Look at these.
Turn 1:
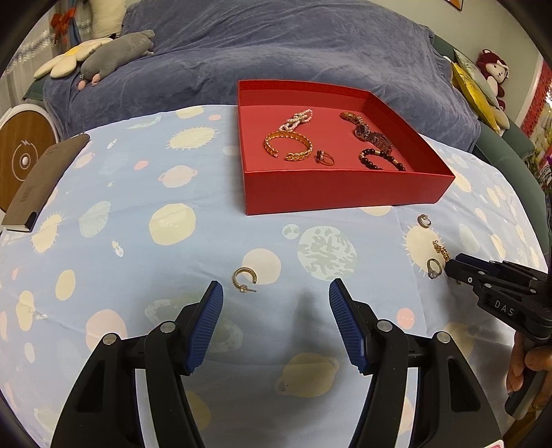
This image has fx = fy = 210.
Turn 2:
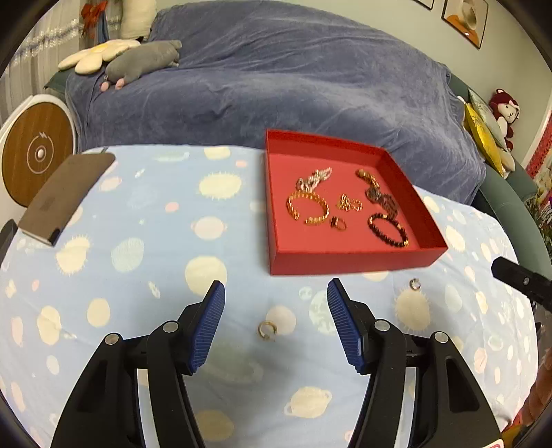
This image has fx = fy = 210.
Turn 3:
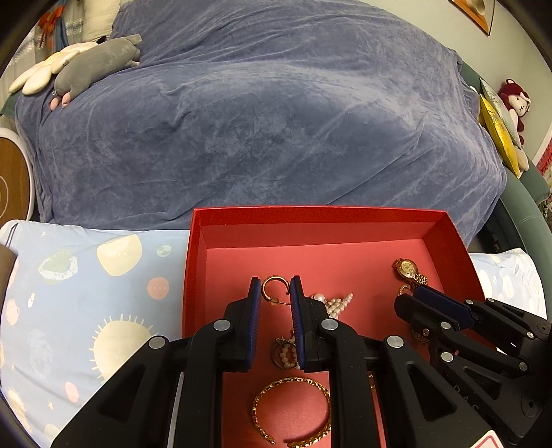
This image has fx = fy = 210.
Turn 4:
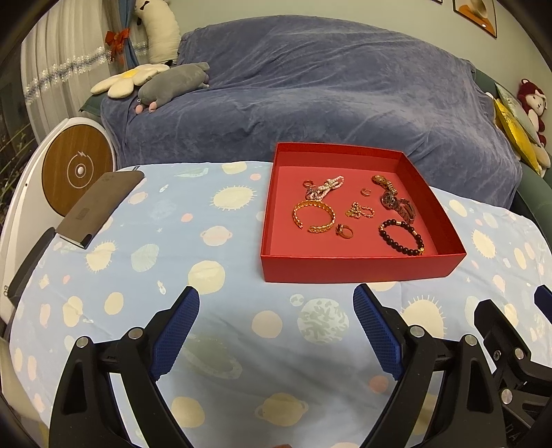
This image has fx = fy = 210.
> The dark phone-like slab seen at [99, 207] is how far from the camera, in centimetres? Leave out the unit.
30.7
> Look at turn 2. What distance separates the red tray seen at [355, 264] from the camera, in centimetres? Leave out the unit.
21.8
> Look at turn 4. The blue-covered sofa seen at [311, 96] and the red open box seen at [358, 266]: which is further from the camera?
blue-covered sofa
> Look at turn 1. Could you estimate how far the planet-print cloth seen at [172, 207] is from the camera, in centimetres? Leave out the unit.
18.3
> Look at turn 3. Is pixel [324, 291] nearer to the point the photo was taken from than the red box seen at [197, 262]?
No
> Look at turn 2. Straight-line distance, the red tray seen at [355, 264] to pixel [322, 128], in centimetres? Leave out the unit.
64.0
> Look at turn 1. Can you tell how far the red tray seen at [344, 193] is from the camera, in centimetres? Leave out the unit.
18.1
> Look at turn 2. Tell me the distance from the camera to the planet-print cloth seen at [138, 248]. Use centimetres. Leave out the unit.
21.2
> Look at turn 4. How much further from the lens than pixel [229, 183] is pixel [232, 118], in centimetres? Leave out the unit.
37.4
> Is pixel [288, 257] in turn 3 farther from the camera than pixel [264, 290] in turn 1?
Yes
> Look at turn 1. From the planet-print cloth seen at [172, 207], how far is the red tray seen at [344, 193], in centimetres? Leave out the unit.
15.8
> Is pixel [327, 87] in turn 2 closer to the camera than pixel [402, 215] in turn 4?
No
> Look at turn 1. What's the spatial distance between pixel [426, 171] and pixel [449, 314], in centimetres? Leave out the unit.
18.5
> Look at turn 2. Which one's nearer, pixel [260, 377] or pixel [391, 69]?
pixel [260, 377]
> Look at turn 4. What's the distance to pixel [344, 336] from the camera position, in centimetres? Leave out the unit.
18.4
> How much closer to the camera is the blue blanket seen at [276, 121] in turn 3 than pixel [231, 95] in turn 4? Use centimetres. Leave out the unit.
31.6
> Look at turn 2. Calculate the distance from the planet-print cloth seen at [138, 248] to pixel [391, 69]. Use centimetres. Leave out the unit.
142.4
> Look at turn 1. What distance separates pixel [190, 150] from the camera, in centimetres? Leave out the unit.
23.4
